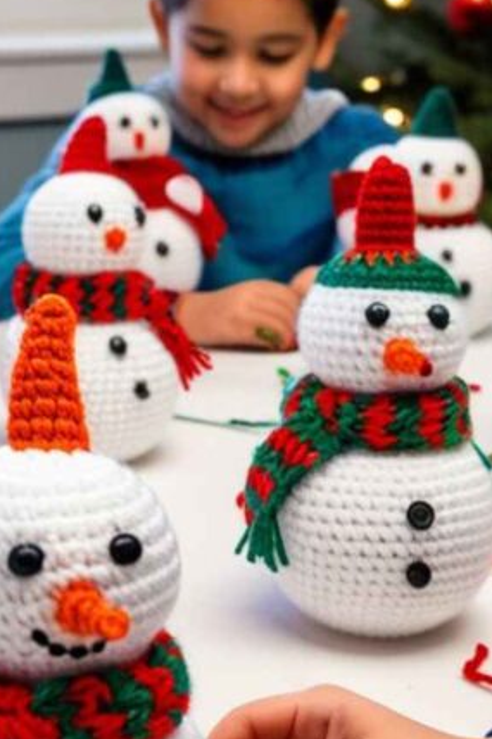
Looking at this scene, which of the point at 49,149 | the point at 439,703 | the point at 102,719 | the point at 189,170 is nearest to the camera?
the point at 102,719

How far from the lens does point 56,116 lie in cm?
245

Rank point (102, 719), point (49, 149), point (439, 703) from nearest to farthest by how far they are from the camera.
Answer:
point (102, 719) → point (439, 703) → point (49, 149)

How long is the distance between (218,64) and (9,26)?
3.01ft

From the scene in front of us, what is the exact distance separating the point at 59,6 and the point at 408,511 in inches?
72.8

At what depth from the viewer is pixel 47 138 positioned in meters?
2.48

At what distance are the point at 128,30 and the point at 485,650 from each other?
1.89 metres

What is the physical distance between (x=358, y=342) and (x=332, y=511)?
8 cm

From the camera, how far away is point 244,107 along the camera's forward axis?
1.65 m

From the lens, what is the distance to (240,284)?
148 cm

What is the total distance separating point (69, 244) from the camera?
102 centimetres

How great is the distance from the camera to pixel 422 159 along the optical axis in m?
1.34

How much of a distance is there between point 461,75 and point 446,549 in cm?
172

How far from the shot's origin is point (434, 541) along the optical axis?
0.80m

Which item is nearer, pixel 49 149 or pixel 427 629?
pixel 427 629

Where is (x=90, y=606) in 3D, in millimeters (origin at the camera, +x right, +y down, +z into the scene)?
(-44, 67, 484)

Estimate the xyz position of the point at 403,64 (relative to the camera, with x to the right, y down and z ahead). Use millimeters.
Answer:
(226, -440, 2532)

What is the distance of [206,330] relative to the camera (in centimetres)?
139

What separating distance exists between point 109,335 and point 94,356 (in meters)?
0.02

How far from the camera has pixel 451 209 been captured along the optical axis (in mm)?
1351

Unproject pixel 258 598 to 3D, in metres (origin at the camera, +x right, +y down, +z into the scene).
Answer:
(0.01, 0.12, 0.87)

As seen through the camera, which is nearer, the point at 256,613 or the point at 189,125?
the point at 256,613

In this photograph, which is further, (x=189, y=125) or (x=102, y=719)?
(x=189, y=125)
